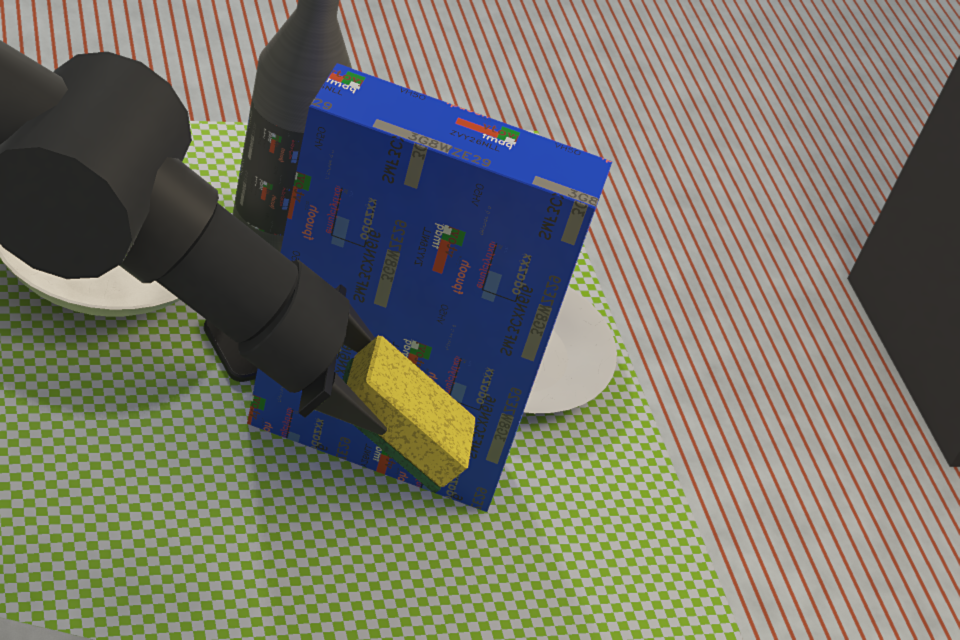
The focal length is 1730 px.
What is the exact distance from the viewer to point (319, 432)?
1322 mm

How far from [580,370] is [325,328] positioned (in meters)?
0.44

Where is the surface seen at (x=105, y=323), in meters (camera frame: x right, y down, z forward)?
(-0.299, 0.003, 1.381)

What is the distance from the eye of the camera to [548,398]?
4.650ft

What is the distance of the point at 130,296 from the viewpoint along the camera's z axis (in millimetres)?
1403

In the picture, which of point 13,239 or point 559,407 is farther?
point 559,407

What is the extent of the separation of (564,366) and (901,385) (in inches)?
52.03

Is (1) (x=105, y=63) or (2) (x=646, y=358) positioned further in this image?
(2) (x=646, y=358)

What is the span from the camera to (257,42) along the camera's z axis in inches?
114.55

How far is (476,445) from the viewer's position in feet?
4.22

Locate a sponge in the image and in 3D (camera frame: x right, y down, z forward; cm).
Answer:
(411, 414), at (-4.3, 5.9, 108.1)

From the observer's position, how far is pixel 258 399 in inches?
51.84

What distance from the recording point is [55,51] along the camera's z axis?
2.77 metres

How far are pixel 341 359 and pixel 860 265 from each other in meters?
1.66

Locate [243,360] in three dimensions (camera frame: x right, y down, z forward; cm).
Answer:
(-18.8, 3.2, 137.5)

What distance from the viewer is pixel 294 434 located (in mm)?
1330

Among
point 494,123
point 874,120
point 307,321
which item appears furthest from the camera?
point 874,120

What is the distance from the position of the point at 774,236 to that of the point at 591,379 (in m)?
1.47
